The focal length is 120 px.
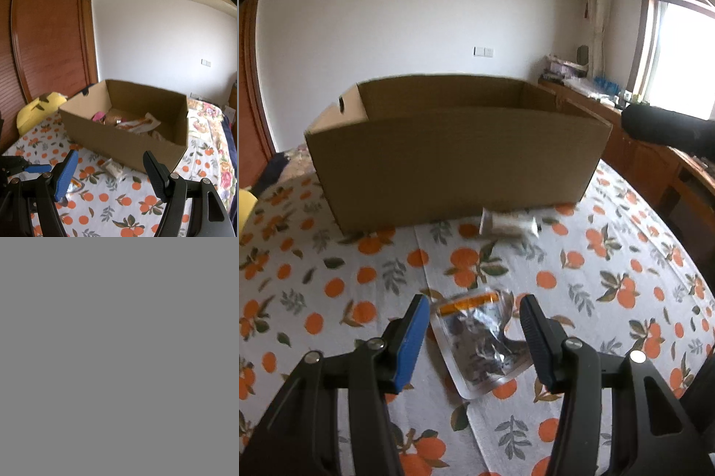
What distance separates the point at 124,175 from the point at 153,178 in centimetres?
19.3

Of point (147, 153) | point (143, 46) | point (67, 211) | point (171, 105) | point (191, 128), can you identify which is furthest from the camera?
point (143, 46)

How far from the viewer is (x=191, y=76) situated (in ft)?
5.039

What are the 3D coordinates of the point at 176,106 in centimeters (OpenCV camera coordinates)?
(19.3, -3.9, 35.5)

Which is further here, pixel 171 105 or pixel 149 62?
pixel 149 62

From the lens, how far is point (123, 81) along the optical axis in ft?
1.347

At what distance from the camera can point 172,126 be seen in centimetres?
38.6

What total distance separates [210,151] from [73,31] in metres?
1.270

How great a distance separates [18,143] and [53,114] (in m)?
0.207

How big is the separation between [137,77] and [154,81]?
30.2 cm

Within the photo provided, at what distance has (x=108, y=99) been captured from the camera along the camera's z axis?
18.52 inches

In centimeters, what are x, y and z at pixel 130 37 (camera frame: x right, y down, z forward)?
(22.0, -134.2, 160.2)

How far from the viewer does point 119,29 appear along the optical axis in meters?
1.584

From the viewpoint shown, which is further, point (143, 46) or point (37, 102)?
point (143, 46)

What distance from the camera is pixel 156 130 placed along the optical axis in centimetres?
37.7

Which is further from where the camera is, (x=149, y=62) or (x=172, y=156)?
(x=149, y=62)

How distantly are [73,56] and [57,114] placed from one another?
745 millimetres

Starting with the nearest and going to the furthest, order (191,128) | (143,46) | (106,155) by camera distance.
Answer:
(106,155), (191,128), (143,46)

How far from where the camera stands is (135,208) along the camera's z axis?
0.187 meters

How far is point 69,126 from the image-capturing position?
0.295 m

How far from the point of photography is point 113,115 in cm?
45.4

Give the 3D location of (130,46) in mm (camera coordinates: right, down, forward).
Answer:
(221, -1196, 1707)

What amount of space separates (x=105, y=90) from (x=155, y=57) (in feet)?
5.297
